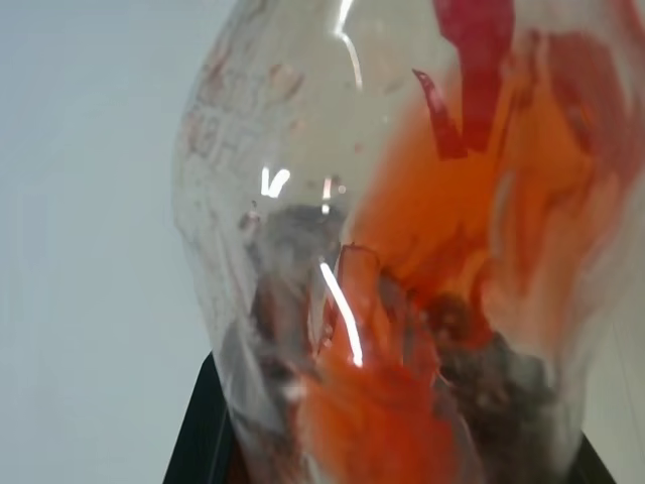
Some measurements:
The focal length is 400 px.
Point x=632, y=363 appears at a camera distance of 0.22 m.
A straight line from point x=210, y=448 to point x=634, y=406 would be 0.26 m long.
Measured from the camera, the closer of point x=639, y=389 and point x=202, y=405 is point x=202, y=405.
